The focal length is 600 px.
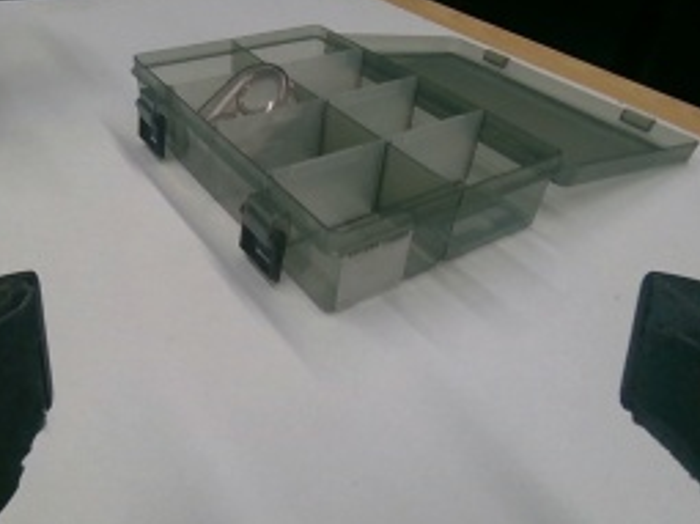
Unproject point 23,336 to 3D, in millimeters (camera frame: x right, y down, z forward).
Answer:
(-42, 9, 72)

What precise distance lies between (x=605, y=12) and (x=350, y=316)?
52.65 inches

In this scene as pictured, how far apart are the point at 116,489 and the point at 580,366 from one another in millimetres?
172

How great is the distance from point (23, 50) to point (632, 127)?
0.423m

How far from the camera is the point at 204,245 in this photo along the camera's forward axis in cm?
26.7

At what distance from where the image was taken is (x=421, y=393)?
21.7 centimetres

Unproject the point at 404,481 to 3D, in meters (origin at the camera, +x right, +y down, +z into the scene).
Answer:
(0.016, 0.068, 0.188)

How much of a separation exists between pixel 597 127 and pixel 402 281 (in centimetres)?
20.3

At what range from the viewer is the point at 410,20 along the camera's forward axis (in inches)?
21.57

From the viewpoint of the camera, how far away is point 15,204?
27.3 centimetres

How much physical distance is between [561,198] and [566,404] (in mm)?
146

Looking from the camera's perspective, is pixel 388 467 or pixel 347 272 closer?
pixel 388 467

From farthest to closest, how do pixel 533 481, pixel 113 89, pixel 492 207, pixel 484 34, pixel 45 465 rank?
pixel 484 34, pixel 113 89, pixel 492 207, pixel 533 481, pixel 45 465

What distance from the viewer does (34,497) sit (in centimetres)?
16.6

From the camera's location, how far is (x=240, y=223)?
0.280m

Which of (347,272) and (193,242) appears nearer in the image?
(347,272)

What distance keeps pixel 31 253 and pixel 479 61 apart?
0.349 metres

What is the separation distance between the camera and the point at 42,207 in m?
0.274

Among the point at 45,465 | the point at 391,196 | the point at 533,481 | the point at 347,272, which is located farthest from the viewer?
the point at 391,196

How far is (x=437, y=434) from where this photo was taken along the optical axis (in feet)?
0.670

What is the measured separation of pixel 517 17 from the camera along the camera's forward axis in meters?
1.384

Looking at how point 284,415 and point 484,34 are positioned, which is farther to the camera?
point 484,34

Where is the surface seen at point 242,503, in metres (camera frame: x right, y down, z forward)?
(-0.032, 0.072, 0.175)
